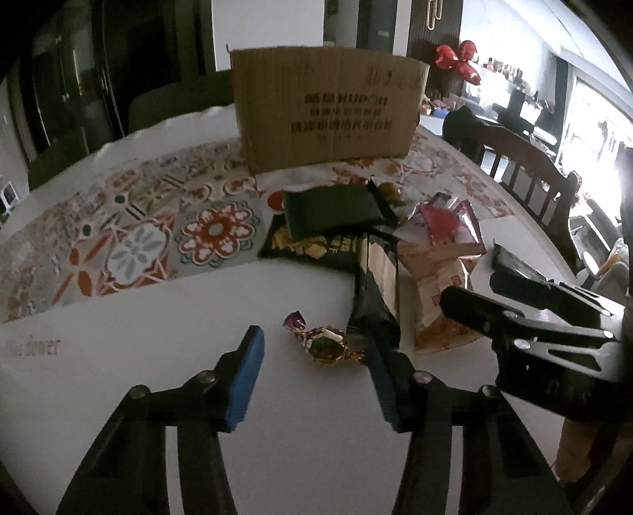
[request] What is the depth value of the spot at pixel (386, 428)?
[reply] approximately 0.115 m
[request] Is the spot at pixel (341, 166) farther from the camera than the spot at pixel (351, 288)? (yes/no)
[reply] yes
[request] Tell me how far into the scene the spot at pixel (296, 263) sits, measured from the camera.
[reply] approximately 0.188 m
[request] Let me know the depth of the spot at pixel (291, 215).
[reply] approximately 0.190 m
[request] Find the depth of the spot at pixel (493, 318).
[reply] approximately 0.088 m
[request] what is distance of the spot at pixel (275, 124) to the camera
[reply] approximately 0.227 m
